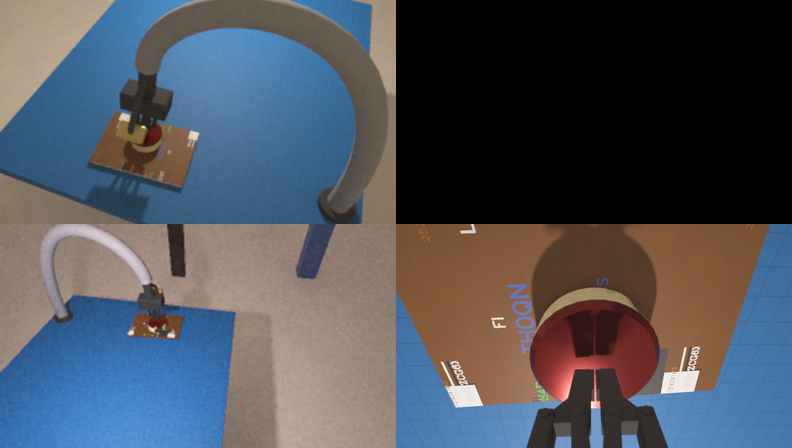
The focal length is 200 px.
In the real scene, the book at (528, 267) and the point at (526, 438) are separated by 7.6 in, point to point.
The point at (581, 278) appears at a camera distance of 5.4 in.
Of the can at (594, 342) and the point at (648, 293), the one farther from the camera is the point at (648, 293).
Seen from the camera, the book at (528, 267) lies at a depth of 5.2 in.
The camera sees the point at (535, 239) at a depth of 4.9 in.
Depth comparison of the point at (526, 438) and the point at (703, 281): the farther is the point at (526, 438).
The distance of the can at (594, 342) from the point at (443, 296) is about 4.3 in.
